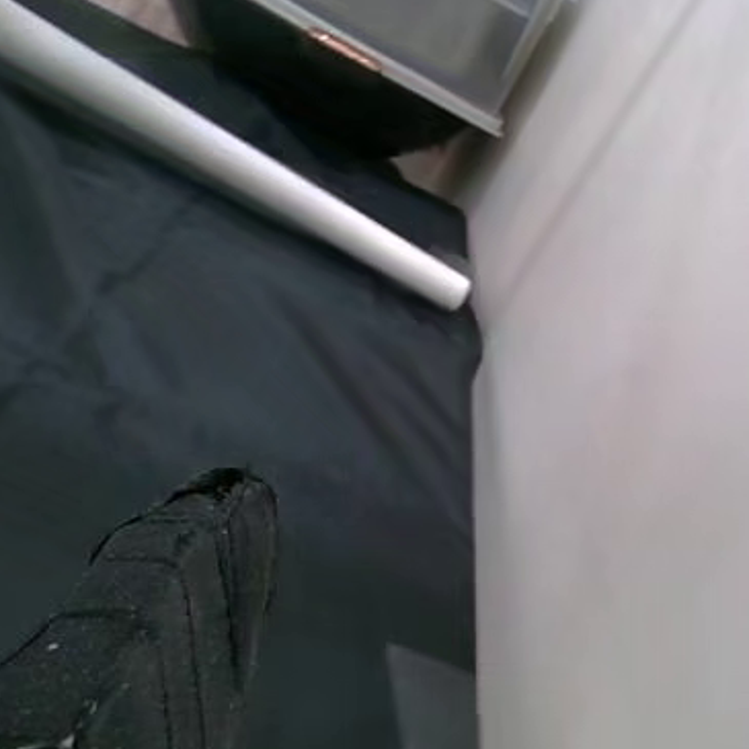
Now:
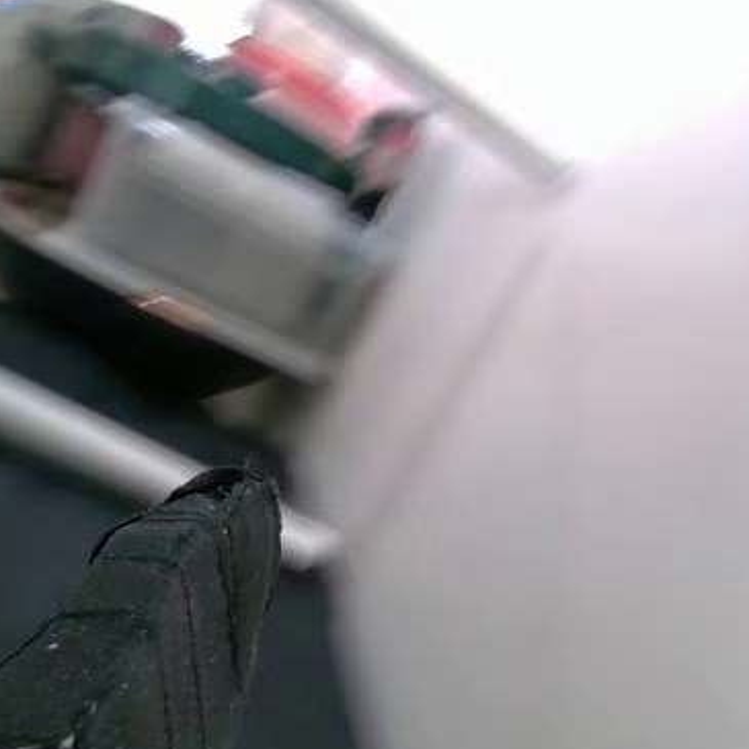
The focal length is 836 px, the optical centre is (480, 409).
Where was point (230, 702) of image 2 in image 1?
on the gripper
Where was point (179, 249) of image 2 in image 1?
out of view
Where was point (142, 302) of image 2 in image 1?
[314, 41]
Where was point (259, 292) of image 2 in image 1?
[433, 34]
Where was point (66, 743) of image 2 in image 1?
on the gripper
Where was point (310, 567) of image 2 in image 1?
[457, 315]
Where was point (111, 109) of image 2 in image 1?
out of view
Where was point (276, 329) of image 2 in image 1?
[449, 77]
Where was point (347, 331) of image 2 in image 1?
[524, 79]
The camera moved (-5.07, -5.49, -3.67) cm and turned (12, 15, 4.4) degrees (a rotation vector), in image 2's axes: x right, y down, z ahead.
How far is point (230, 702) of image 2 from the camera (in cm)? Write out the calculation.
In image 1: it moves with the camera, so can't triangulate
Depth by eye ≈ 8.6 cm
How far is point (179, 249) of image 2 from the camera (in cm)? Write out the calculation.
In image 1: out of view, so can't triangulate
Depth by eye ≈ 78.3 cm
